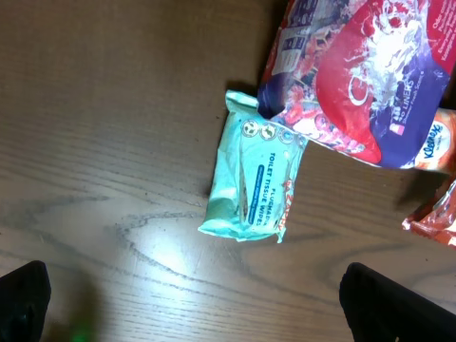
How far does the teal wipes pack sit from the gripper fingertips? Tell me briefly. Measured from the fingertips, the teal wipes pack is 170 mm away.
